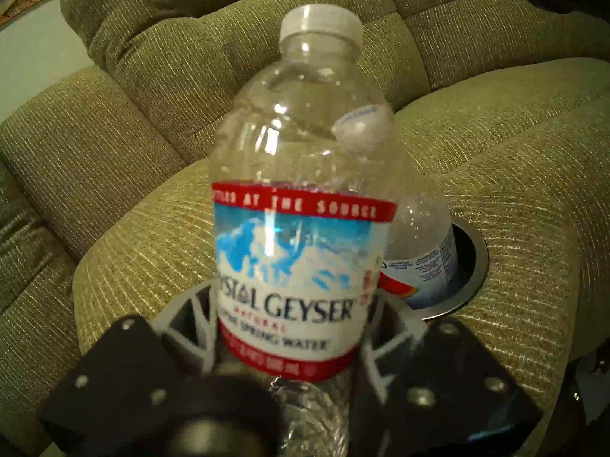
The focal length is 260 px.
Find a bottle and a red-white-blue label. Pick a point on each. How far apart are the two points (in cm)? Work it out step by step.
Bottle: at (293, 113), depth ≈ 8.4 cm
Red-white-blue label: at (298, 254), depth ≈ 6.9 cm
Gap in the image plane ≈ 4.3 cm
Depth gap = 8.4 − 6.9 = 1.5 cm
Distance = √(gap in the image plane² + depth gap²) = √(4.3² + 1.5²) = 4.6 cm
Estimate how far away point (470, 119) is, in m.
0.401
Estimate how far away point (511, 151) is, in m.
0.308
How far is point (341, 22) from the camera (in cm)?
9.3
